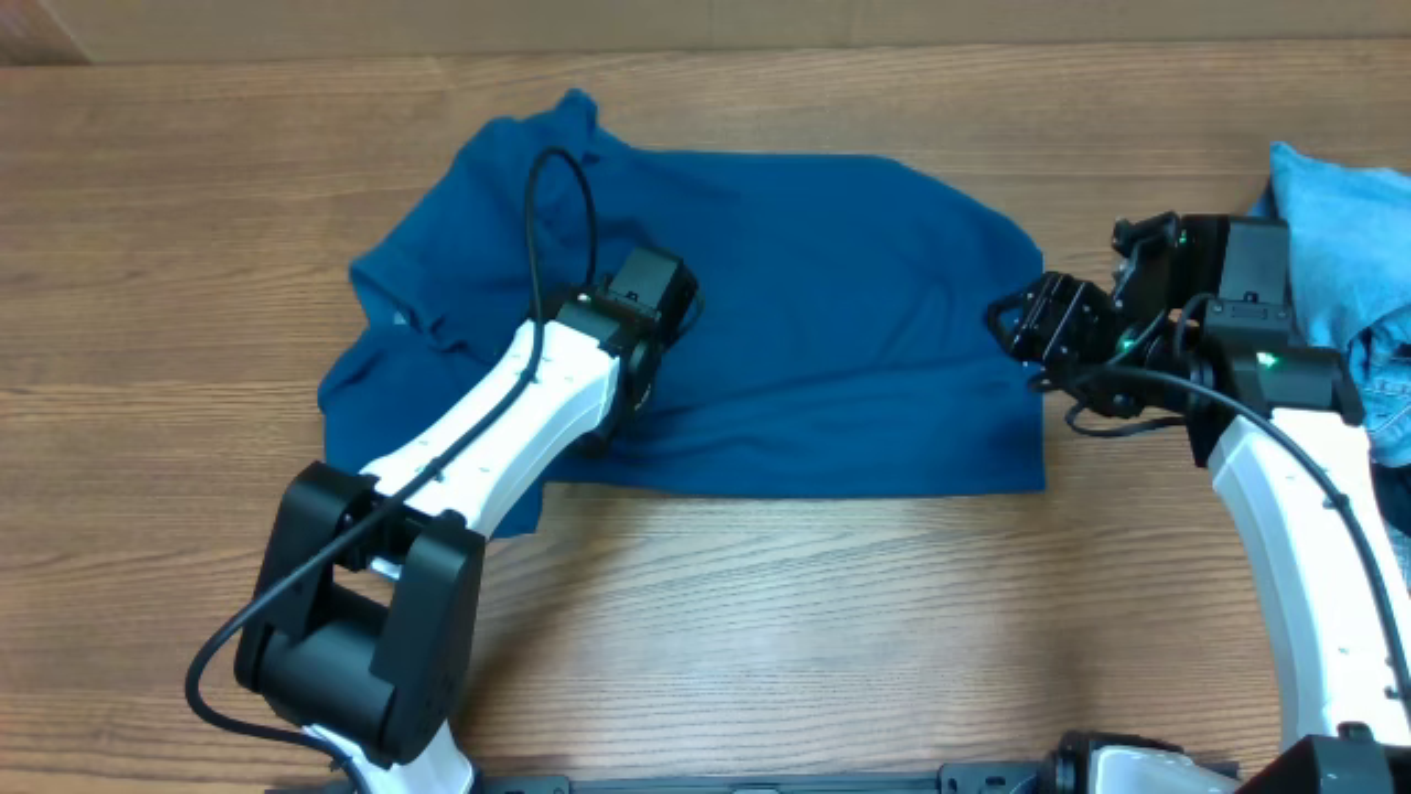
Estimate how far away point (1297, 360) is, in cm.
53.8
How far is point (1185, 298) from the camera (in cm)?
61.5
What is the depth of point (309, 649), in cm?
46.6
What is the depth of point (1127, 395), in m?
0.668
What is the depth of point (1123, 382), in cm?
66.2
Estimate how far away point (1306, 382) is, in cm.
52.8
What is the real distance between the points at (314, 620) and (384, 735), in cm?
6.4
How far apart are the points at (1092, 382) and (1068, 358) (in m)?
0.023
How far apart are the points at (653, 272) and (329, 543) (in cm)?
32.2
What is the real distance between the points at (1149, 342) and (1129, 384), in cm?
3.1
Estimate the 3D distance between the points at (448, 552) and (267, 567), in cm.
8.8
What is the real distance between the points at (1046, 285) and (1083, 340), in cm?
4.6
